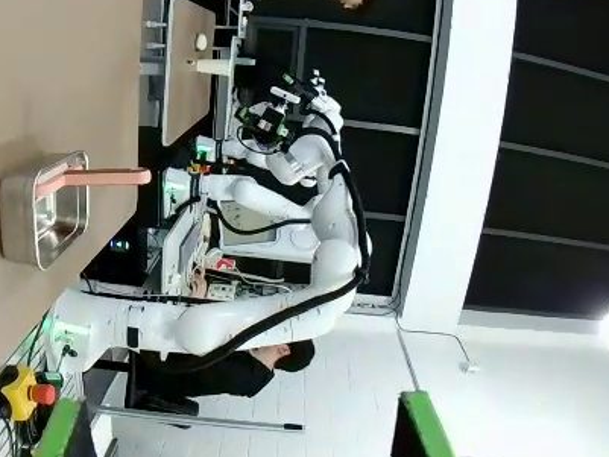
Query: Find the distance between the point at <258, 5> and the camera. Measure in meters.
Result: 4.518 m, roughly.
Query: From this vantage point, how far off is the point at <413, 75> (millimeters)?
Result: About 4733 mm.
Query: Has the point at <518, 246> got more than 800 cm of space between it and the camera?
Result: no
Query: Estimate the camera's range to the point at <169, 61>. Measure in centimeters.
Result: The point at <169, 61> sits about 193.7 cm away.
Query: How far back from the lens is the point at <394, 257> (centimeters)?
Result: About 536.6 cm from the camera.
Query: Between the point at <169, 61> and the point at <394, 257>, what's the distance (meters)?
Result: Just about 3.802 m.
